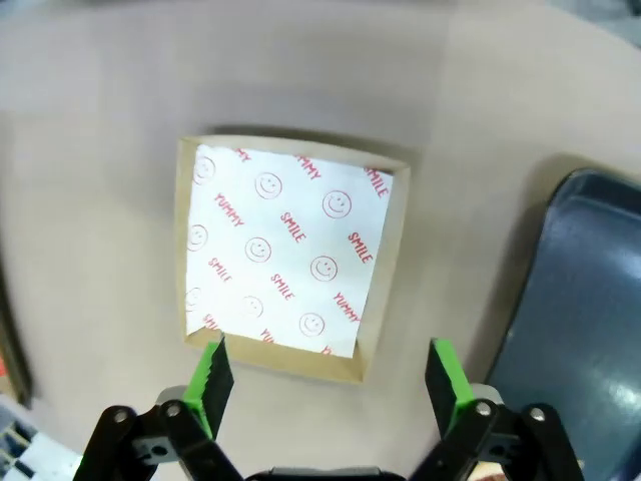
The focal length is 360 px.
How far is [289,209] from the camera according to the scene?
0.223 meters

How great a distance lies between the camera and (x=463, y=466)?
69mm

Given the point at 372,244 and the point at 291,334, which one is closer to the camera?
the point at 372,244

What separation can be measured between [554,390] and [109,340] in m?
0.391

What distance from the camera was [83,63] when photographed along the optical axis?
0.206 m

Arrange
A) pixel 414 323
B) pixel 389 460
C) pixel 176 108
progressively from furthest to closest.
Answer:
pixel 389 460 → pixel 414 323 → pixel 176 108

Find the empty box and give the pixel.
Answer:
[281, 359]

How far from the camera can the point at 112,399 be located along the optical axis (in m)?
0.321

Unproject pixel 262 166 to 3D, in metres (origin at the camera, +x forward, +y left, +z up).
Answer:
(0.214, 0.038, 0.050)

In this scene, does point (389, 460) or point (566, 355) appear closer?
point (566, 355)

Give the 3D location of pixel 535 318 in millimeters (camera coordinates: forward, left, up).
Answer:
(223, -147, -49)

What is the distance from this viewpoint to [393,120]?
200 millimetres

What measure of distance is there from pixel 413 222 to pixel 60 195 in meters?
0.279

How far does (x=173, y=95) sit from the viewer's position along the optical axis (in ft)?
0.675

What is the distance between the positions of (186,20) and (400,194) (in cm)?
17.4

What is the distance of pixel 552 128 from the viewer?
185 millimetres

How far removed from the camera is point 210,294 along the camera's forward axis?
0.245m
